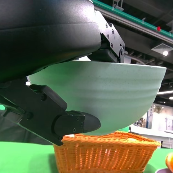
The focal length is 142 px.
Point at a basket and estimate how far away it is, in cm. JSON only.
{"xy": [105, 153], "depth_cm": 32.3}
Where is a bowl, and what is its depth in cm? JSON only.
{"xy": [105, 97], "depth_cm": 11.6}
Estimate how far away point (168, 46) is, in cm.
428.5
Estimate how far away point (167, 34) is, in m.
3.682
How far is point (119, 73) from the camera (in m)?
0.110
